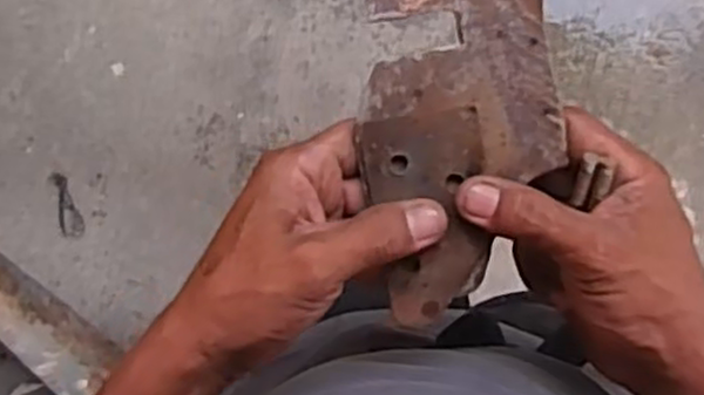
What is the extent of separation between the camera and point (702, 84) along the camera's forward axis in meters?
1.39

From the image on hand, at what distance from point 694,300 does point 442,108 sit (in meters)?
0.14

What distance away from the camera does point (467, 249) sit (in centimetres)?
39.9

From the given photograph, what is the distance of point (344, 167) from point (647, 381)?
0.16 m

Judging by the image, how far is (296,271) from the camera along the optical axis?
0.36m

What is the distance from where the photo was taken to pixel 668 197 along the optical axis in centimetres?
39.3

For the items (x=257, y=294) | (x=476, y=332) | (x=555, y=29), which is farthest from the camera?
(x=555, y=29)

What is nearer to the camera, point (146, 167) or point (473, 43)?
point (473, 43)

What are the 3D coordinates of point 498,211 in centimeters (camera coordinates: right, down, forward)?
(6.4, 0.6, 38.4)

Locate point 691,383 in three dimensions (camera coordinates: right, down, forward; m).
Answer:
(0.145, 0.079, 0.377)

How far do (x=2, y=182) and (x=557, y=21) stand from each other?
0.98 metres

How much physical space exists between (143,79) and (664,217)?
118.9cm

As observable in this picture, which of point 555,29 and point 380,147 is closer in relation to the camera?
point 380,147

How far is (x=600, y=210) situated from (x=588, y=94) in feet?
3.47

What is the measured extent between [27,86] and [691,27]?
3.637ft

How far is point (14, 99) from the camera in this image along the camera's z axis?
1.47 meters

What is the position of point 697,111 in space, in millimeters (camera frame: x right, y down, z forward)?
(549, -137, 1389)

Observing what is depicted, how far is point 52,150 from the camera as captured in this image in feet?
4.82

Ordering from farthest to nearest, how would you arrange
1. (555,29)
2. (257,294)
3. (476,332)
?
(555,29), (476,332), (257,294)

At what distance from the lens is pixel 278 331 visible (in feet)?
1.21

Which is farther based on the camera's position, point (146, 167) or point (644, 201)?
point (146, 167)

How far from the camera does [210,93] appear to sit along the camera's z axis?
1.45 metres

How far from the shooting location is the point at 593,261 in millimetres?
367
